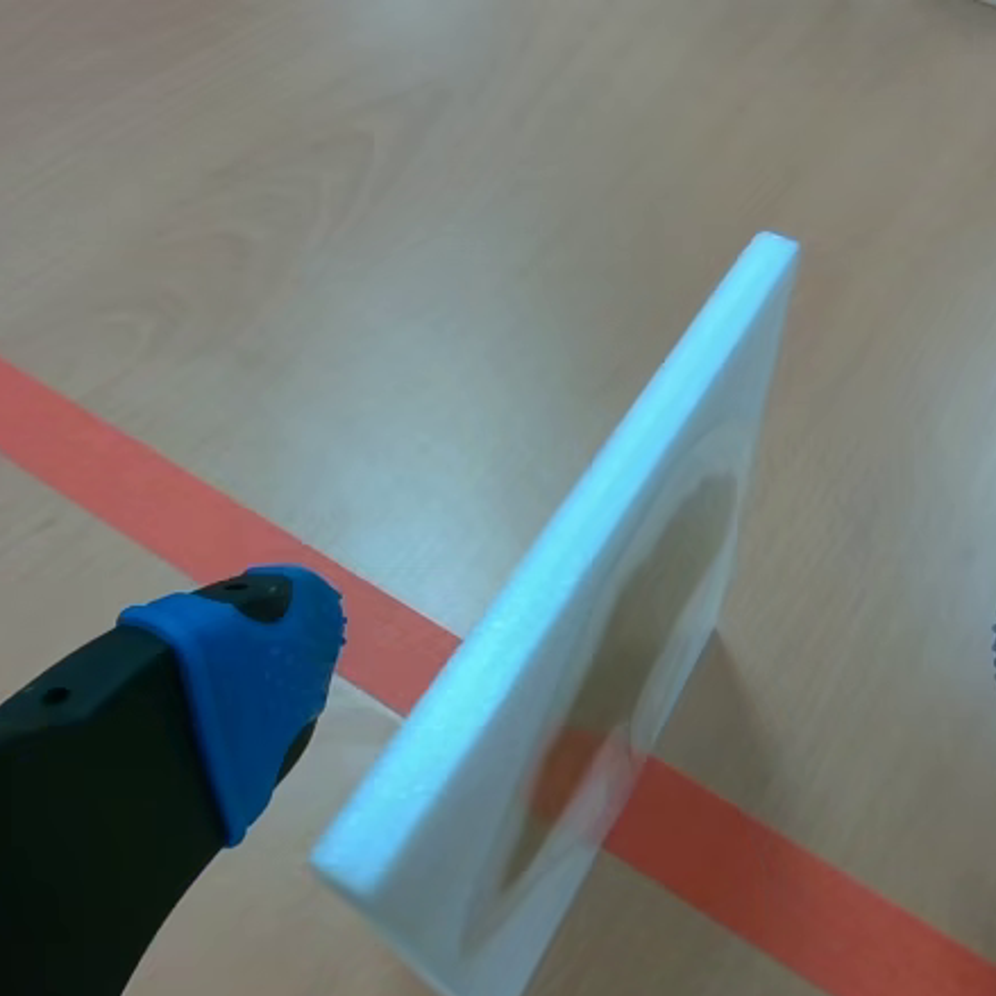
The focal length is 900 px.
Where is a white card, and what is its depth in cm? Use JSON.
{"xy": [463, 845], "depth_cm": 7.7}
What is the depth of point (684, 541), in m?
0.11
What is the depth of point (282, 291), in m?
0.23
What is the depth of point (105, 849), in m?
0.08
